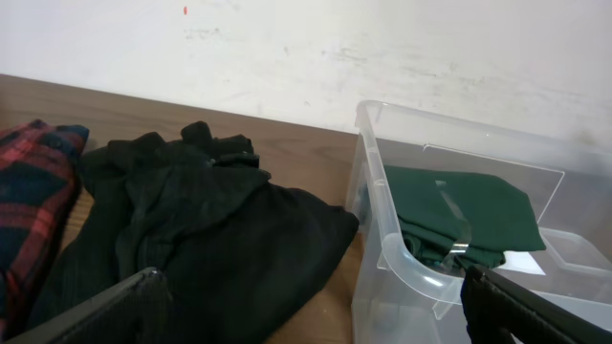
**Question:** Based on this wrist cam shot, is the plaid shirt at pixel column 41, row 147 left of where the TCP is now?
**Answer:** Yes.

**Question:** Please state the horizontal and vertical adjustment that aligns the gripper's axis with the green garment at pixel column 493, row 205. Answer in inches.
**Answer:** Right by 8.1 in / down by 4.3 in.

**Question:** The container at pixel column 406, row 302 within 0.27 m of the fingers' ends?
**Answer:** Yes.

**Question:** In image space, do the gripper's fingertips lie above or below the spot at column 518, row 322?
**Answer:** Above.

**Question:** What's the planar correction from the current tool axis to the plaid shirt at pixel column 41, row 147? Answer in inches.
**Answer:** Left by 11.0 in / down by 1.8 in.

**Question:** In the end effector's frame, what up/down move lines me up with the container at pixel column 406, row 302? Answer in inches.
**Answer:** Down by 3.0 in.

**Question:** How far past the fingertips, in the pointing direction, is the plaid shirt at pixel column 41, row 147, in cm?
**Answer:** 22.8 cm.

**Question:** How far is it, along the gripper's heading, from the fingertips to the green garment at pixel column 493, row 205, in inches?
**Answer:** 8.6 in.

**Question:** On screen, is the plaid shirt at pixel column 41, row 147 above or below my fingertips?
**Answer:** Above.

